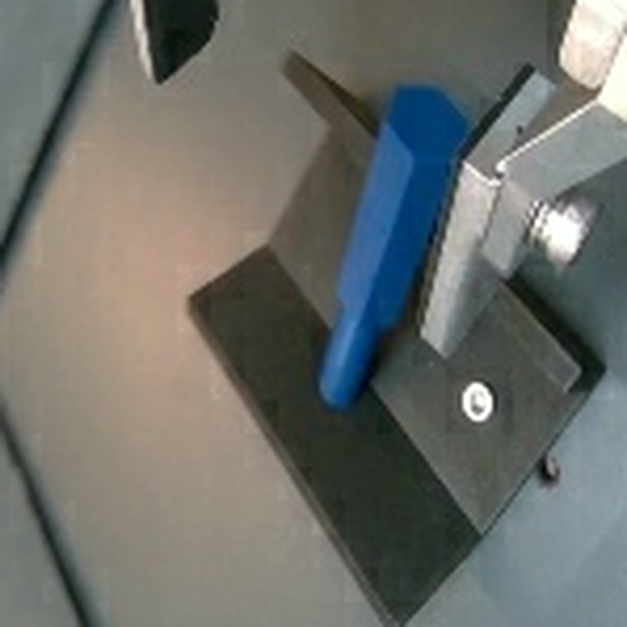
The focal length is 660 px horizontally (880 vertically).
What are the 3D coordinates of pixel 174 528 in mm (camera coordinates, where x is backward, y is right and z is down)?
(-302, -65, 75)

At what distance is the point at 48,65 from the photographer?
0.339 meters

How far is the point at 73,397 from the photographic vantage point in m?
0.341

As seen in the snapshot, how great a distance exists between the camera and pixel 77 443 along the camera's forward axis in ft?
1.108

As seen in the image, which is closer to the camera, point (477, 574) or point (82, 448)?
point (477, 574)

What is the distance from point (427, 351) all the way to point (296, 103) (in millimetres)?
99

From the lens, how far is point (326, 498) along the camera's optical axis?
0.222 metres

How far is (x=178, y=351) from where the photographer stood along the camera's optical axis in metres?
0.304

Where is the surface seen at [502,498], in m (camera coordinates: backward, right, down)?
(-0.222, 0.062, 0.046)

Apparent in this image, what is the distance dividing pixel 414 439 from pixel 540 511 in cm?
4.5

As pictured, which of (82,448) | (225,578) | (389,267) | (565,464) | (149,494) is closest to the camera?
(389,267)

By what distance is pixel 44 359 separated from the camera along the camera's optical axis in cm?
35.5

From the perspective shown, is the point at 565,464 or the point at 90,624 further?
the point at 90,624

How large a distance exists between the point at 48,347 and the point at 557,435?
0.263m

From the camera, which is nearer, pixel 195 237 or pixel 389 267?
pixel 389 267

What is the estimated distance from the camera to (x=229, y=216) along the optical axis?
29.2 centimetres

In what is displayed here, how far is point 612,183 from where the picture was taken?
0.215m

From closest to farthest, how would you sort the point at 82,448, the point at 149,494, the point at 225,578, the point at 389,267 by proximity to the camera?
1. the point at 389,267
2. the point at 225,578
3. the point at 149,494
4. the point at 82,448

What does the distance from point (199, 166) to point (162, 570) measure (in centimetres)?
14.3

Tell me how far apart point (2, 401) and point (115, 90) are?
0.154m

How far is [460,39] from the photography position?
9.53 inches

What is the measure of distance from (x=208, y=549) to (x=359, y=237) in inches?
6.04

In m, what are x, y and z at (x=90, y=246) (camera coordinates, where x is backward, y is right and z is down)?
(-0.338, -0.118, -0.027)
